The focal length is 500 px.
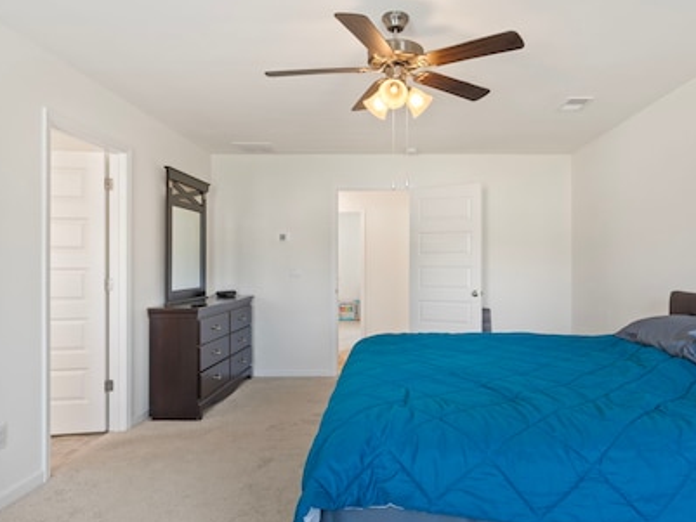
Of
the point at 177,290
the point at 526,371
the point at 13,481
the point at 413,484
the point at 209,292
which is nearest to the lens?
the point at 413,484

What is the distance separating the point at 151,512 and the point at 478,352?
178cm

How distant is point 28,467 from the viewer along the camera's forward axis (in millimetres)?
2782

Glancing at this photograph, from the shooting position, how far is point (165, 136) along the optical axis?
4.47 m

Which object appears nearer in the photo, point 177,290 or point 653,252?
point 653,252

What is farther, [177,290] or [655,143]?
[177,290]

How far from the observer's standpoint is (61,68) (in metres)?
3.13

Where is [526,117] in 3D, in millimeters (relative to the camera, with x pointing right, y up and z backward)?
(1436, 1137, -3968)

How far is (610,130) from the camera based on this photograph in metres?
4.28

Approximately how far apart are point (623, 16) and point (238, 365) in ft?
13.6

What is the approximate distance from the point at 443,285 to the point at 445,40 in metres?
2.90

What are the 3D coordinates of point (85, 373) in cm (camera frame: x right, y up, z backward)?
(-187, -83, -376)

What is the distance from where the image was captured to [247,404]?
436 centimetres

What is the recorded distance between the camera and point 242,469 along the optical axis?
295 centimetres

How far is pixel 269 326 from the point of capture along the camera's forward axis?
5516 mm

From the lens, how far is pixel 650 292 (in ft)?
11.7

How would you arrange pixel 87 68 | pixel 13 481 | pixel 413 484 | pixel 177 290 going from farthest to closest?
1. pixel 177 290
2. pixel 87 68
3. pixel 13 481
4. pixel 413 484

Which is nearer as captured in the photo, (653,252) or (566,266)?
(653,252)

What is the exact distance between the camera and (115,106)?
369 centimetres

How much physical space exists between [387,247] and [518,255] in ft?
8.31

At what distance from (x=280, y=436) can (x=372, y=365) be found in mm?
1606

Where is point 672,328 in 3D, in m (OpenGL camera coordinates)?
(1.70, -0.35, -2.46)

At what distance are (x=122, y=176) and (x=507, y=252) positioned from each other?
12.2 ft
